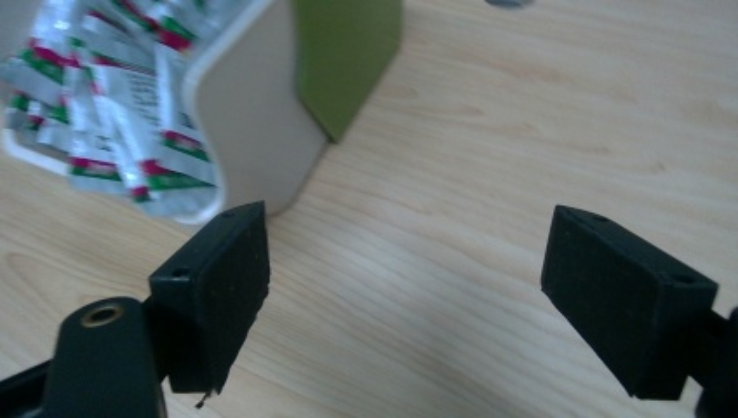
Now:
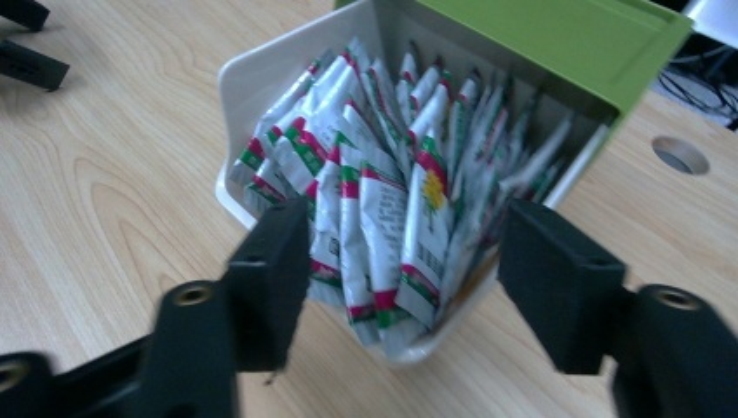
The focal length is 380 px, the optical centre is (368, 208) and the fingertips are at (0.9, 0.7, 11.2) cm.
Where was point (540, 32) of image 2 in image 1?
out of view
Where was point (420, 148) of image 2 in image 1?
[164, 30]
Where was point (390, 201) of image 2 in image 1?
[147, 86]
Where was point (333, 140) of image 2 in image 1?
[65, 45]
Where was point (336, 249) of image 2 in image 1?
[106, 145]
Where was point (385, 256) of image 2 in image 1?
[145, 132]
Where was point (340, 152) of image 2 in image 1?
[77, 55]
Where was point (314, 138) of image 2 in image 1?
[49, 51]
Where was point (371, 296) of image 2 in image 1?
[140, 170]
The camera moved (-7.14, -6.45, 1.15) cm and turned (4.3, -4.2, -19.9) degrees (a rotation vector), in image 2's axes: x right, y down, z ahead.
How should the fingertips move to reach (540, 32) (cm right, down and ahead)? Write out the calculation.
Match in image 1: out of view, so can't triangulate
Depth by eye ≈ 17.7 cm
Right of the camera = (x - centre x) * depth / focal length = (540 - 368) * 17.7 / 380 = 8.0 cm
Down from the camera = (y - centre y) * depth / focal length = (32 - 208) * 17.7 / 380 = -8.2 cm
From the fingertips = (right, down, depth) - fingertips = (8.0, -8.2, 17.7) - (0.9, 0.7, 11.2) = (7.1, -8.9, 6.5) cm
If I closed now, would that point be between the fingertips? no
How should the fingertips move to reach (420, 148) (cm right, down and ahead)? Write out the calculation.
Match in image 1: (164, 30)
Lens distortion: small
With the camera's turn undone = (164, 30) rotated by (-4.3, 4.2, 19.9) degrees = (267, 18)
Parallax in x = 267 - 420 = -153 px
Pixels from centre = 267 - 368 = -101 px
Depth = (focal length * move right - pixels from centre * move ahead) / parallax = (380 * (-7.14) - (-101) * 1.15) / (-153) = (-2713.2 - (-116.15)) / (-153) = -2597.05 / (-153) = 17.0 cm
Right of the camera = (x - centre x) * depth / focal length = (420 - 368) * 17.0 / 380 = 2.3 cm
Down from the camera = (y - centre y) * depth / focal length = (148 - 208) * 17.0 / 380 = -2.7 cm
From the fingertips = (right, down, depth) - fingertips = (2.3, -2.7, 17.0) - (0.9, 0.7, 11.2) = (1.4, -3.4, 5.8) cm
If I closed now, would that point be between the fingertips? no
